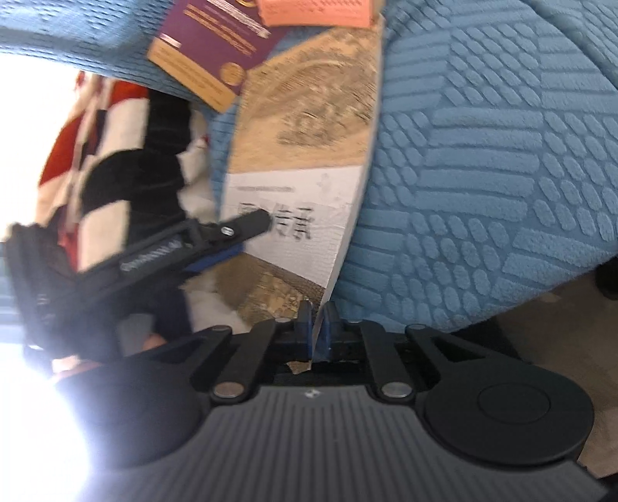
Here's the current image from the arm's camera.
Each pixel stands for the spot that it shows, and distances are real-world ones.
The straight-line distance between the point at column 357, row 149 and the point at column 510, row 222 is 10.7 centimeters.
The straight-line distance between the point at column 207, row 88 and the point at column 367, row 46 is 24.5 centimeters.
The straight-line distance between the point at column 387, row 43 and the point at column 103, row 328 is 26.1 centimeters.
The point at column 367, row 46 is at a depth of 17.5 centimeters.
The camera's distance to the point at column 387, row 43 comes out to 16.5 centimeters.
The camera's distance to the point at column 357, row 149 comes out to 18.2 centimeters.
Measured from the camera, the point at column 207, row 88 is 32.9 centimeters away.
